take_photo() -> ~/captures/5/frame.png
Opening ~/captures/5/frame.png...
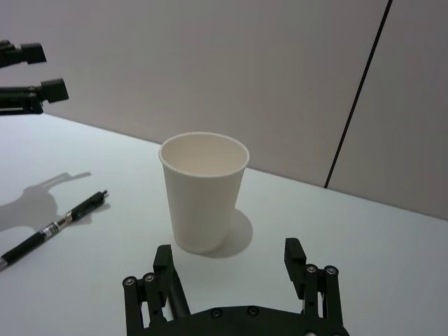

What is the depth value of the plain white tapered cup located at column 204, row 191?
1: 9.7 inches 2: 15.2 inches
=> 1
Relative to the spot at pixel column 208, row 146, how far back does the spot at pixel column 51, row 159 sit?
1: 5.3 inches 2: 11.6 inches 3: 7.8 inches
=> 1
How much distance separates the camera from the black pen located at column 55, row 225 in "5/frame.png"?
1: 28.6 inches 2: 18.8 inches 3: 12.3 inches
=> 3
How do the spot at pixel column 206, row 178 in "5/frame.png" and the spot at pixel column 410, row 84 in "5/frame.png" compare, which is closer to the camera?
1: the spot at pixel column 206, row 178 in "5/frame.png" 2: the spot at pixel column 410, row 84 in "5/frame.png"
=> 1
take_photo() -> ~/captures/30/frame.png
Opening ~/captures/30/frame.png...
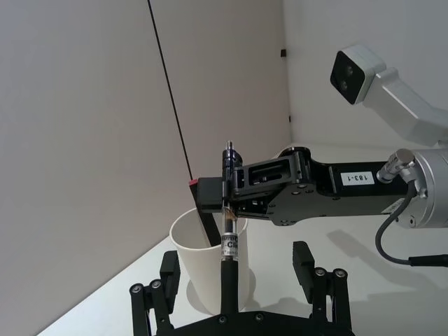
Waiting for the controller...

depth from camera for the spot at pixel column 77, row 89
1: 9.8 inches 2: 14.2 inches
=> 2
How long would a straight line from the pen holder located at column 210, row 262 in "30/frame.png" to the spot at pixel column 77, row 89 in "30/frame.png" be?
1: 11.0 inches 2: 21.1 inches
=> 1
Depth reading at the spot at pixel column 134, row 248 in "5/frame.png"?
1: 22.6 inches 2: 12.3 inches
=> 2
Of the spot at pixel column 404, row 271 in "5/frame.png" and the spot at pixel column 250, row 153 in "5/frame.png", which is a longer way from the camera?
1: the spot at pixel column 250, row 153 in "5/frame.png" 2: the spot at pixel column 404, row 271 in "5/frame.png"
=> 1
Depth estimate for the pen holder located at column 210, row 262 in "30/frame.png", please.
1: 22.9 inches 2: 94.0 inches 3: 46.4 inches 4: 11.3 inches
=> 4
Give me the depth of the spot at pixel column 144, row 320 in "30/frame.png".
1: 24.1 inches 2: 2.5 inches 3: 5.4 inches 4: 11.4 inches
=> 3
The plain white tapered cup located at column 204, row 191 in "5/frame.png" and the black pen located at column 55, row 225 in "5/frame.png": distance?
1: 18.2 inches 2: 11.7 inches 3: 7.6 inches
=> 3
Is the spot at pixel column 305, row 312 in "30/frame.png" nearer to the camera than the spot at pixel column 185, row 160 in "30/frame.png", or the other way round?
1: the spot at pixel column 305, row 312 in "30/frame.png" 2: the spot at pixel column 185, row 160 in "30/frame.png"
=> 1
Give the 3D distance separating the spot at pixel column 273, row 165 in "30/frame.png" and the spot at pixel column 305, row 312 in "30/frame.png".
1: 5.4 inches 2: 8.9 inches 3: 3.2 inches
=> 2
